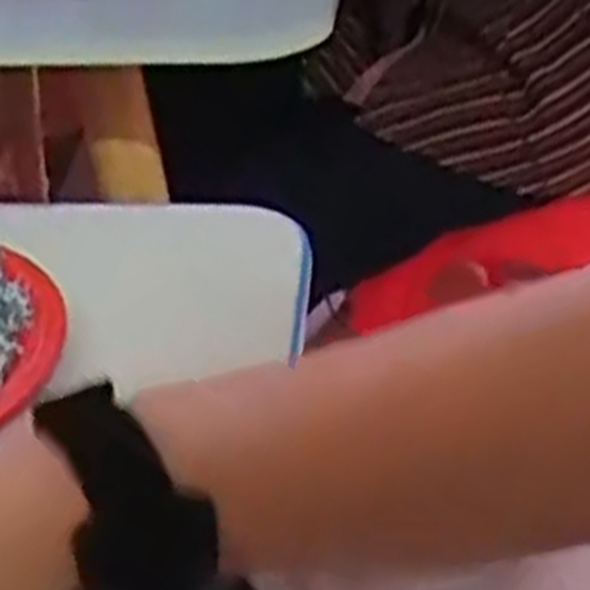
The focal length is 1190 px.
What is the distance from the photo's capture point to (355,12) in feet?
3.39

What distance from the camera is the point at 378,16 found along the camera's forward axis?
3.293 feet

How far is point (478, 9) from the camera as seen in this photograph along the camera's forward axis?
91.9 centimetres

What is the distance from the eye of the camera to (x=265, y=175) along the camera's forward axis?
108.1 cm

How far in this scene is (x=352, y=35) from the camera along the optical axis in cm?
107.2

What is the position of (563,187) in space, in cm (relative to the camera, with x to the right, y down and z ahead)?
(21.8, -8.6, 99.0)

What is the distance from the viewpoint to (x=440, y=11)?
37.20 inches

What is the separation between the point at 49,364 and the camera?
0.46 m

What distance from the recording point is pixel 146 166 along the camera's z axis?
682mm

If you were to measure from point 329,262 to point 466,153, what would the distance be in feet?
0.68

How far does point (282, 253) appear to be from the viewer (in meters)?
0.52

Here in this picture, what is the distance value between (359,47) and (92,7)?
479mm

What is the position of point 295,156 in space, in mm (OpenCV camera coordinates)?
(0, -116, 1032)

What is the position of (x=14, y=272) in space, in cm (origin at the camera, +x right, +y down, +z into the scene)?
(-12.0, -0.9, 51.0)

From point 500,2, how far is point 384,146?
13.2 cm
